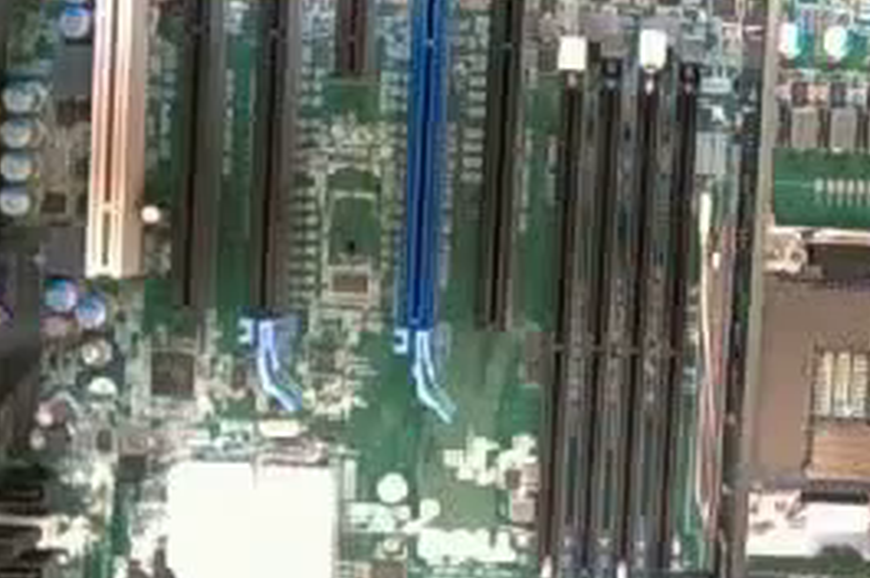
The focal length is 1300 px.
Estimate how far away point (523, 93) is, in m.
0.34
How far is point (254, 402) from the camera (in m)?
0.35
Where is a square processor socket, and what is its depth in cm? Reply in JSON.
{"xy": [848, 343], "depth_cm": 35.0}
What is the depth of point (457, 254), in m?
0.35
